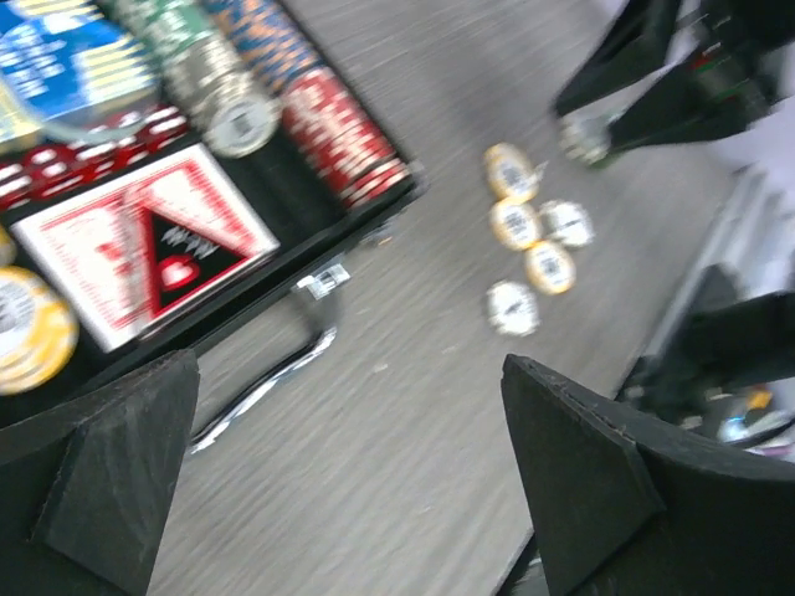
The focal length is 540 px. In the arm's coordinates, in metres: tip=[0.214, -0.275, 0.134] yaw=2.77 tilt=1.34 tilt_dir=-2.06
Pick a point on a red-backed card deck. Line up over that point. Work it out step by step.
Red-backed card deck: pixel (158, 236)
Spot straight below the gripper: (239, 440)
Offset right in the image ≈ -0.051 m
Offset up in the image ≈ 0.077 m
Image right, in the arm's axes = (cos(yaw), sin(yaw)) = (cos(2.77), sin(2.77)) = (-0.932, 0.363)
Image up, in the arm's axes = (-sin(yaw), cos(yaw)) = (-0.363, -0.932)
Move = offset right * image right + offset up * image up = -0.051 * (-0.932, 0.363) + 0.077 * (-0.363, -0.932) = (0.020, -0.090) m
New position = tip + move = (0.214, -0.275) + (0.020, -0.090) = (0.234, -0.365) m
Length of the move = sqrt(0.020^2 + (-0.090)^2) = 0.092 m
Already lined up (within 0.02 m)? 0.092 >= 0.02, so no
